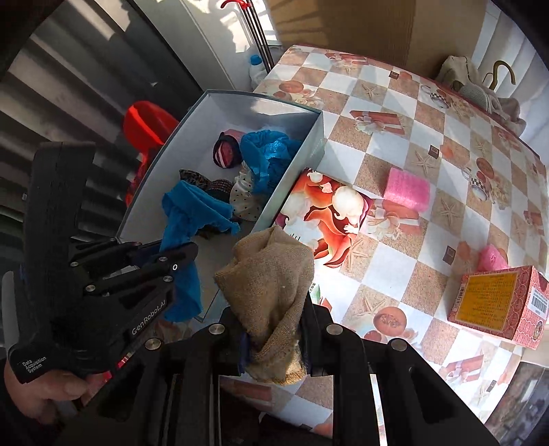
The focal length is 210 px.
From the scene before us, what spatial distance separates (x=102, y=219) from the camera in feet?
2.783

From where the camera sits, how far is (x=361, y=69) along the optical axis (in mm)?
329

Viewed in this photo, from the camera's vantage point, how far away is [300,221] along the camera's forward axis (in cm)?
23.4

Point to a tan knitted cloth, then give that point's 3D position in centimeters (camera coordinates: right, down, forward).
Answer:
(271,274), at (-0.2, 1.9, 9.9)

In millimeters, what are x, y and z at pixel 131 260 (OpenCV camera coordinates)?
(-114, 20, 140)

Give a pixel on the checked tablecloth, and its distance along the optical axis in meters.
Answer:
(395, 261), 0.261 meters

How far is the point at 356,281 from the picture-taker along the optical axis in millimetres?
268

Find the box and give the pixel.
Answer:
(295, 154)

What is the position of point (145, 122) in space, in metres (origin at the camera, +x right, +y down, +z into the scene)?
(-0.483, -0.415, 0.600)

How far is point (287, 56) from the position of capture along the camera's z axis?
1.250ft

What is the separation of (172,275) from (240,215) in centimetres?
16.5

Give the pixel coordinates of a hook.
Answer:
(513, 72)

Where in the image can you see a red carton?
[498,305]

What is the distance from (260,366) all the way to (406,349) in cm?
6.5

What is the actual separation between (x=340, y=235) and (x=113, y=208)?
46.02 inches

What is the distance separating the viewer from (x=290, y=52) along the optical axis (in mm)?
380

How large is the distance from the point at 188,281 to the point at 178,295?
0.015m

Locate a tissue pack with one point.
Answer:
[329,213]

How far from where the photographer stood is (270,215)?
233 millimetres

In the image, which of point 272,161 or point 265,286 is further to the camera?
point 272,161

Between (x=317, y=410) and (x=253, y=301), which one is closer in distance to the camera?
(x=253, y=301)

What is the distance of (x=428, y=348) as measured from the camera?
0.719ft
